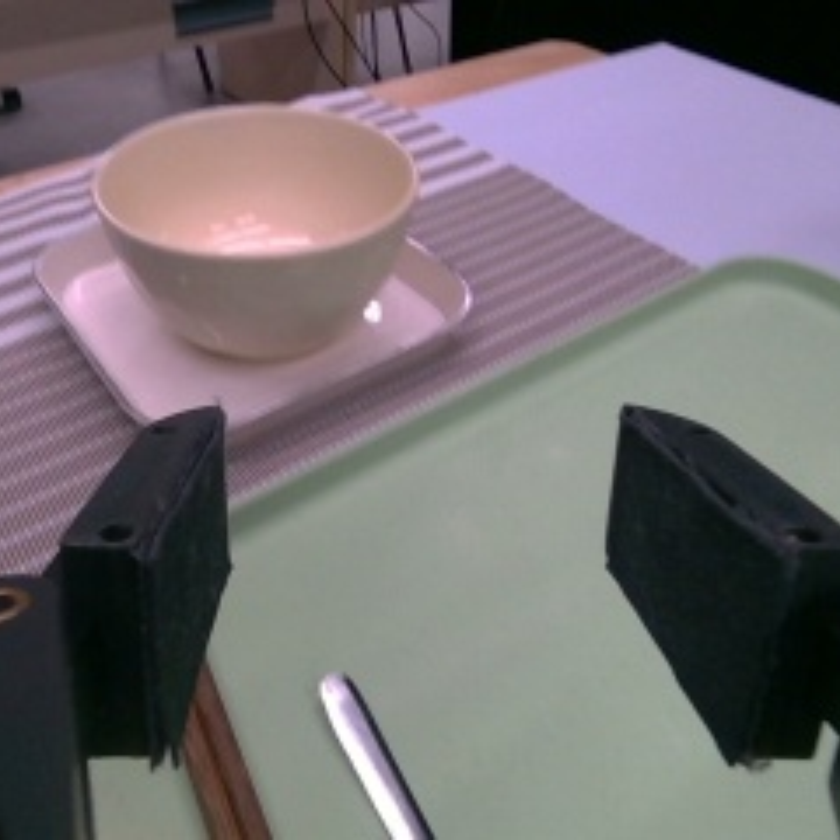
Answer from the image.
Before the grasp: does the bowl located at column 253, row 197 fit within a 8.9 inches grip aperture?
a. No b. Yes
b
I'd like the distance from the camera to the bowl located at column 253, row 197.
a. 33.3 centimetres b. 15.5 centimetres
a
